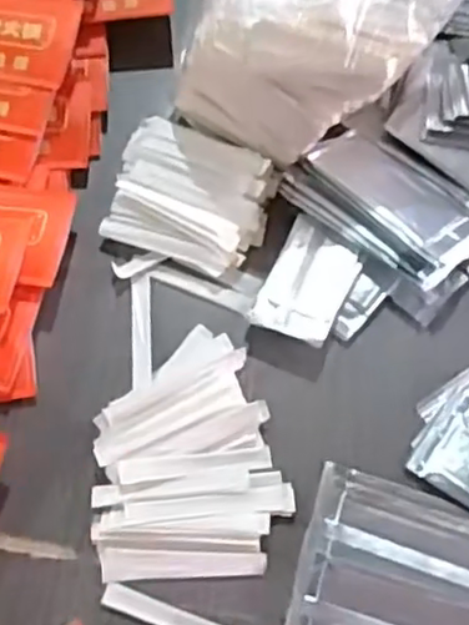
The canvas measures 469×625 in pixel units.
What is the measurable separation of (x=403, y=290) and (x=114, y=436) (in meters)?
0.21

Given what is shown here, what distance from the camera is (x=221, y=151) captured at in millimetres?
561

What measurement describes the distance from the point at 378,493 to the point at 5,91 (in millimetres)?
368

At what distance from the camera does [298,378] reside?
517mm

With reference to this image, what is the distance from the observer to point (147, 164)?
0.56 meters

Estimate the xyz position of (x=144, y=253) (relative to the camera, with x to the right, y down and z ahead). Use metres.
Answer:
(-0.062, -0.041, 0.547)

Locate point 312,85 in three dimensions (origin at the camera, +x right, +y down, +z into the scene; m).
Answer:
(0.049, -0.144, 0.506)

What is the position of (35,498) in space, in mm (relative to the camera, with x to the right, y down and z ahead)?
(-120, 111, 484)

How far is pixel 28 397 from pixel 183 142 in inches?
8.13

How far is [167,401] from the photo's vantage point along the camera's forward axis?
0.50 metres

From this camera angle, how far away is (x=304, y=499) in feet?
1.58

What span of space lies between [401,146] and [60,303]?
0.859 ft

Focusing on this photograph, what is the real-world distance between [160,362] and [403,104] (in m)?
0.26

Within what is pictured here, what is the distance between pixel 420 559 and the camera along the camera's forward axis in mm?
468

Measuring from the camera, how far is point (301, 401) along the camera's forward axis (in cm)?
51.0

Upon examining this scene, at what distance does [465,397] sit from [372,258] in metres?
0.11

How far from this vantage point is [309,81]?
50.3cm

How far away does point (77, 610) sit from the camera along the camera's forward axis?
0.46m
